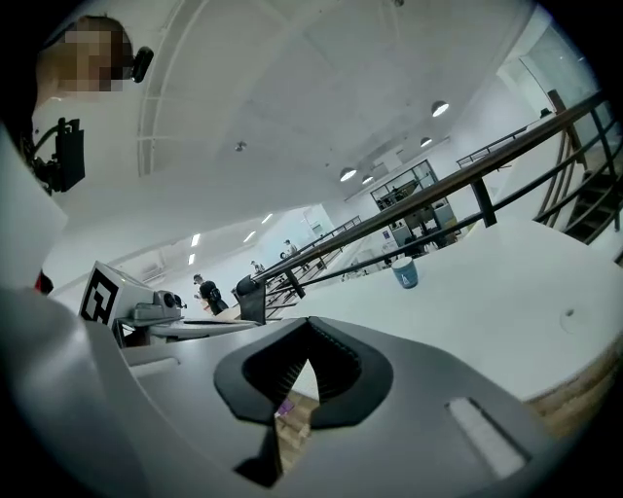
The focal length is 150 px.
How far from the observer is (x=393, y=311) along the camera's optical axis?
0.416m

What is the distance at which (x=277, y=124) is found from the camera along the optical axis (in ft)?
8.199

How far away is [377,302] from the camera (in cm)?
50.9

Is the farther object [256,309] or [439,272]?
[256,309]

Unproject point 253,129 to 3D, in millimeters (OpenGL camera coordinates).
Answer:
(-1106, 2241, -2289)

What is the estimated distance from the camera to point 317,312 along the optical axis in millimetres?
686

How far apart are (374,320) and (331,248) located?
23.21 inches

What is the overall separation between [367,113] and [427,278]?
5059mm

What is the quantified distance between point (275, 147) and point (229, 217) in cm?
189.2

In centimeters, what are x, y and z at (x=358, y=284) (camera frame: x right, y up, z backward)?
(24.8, -20.1, -73.6)

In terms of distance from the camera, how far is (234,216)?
2753 mm

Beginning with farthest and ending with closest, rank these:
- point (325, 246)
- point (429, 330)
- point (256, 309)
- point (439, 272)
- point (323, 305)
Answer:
1. point (256, 309)
2. point (325, 246)
3. point (323, 305)
4. point (439, 272)
5. point (429, 330)

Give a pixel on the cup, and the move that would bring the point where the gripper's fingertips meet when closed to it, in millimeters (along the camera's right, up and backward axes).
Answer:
[405,275], offset (335, -50, -350)

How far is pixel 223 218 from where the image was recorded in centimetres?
257.6

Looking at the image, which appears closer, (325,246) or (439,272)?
(439,272)

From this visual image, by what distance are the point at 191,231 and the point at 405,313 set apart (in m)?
2.918

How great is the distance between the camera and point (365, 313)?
0.494 m

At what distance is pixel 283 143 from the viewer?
296.7 centimetres
